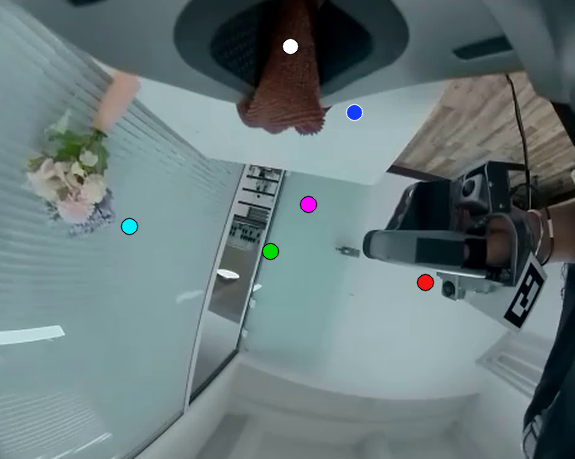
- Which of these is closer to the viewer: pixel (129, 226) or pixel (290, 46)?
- Should be pixel (290, 46).
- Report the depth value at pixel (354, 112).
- Around 9.7 inches.
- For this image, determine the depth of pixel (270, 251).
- The camera is 72.9 inches from pixel (270, 251).
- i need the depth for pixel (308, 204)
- Looks like 71.1 inches.
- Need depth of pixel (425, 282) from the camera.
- The depth is 61.9 inches.
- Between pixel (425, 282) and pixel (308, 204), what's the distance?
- I get 55.2 inches.
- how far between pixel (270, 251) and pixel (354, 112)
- About 66.1 inches.
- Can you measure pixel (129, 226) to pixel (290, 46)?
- Just about 22.9 inches.
